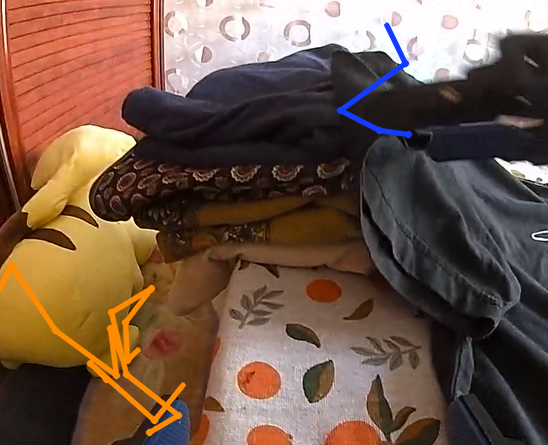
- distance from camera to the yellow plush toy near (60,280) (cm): 38
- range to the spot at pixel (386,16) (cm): 180
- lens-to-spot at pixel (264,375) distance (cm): 18
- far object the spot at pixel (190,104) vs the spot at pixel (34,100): spot at pixel (34,100)
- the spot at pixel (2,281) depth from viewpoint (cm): 36
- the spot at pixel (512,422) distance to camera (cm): 15
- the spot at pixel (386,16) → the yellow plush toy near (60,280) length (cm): 198
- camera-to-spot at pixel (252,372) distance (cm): 18
